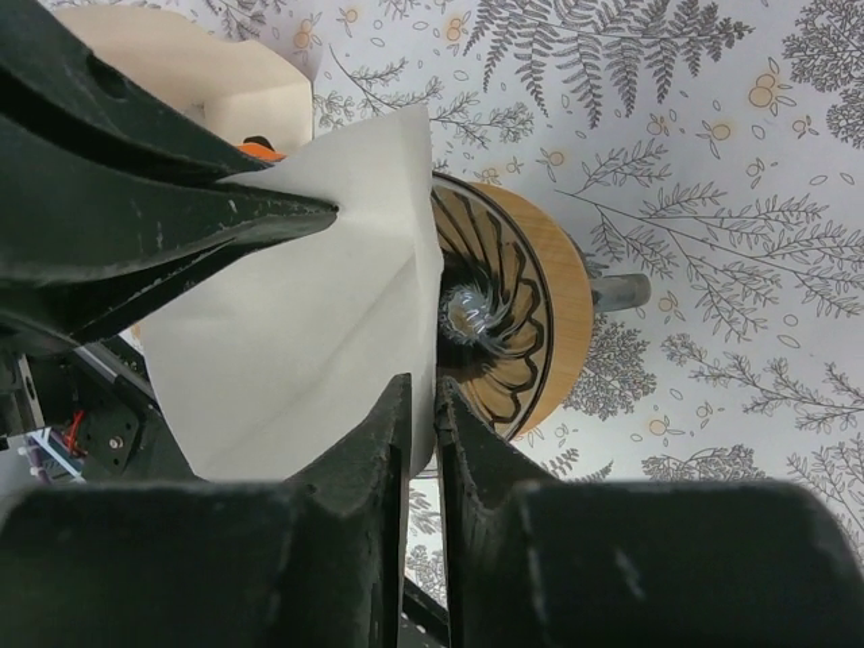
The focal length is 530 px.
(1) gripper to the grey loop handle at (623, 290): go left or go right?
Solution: Looks like right.
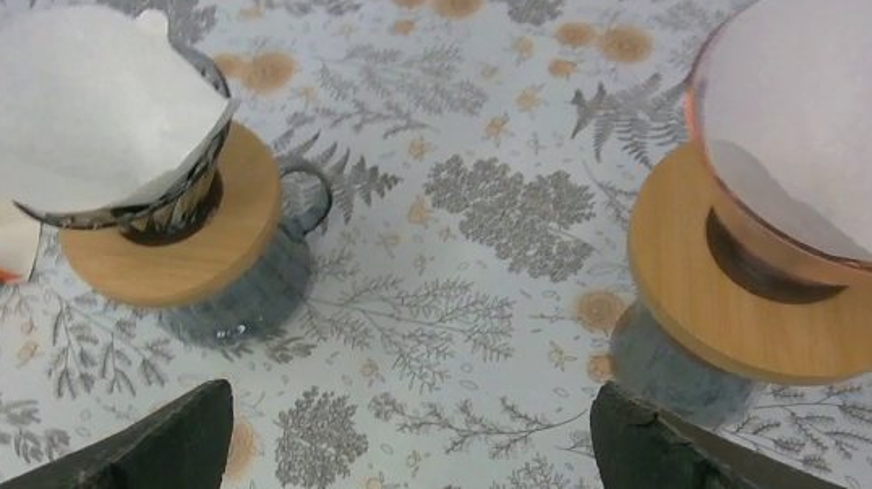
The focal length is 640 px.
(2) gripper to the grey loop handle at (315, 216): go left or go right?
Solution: Looks like left.
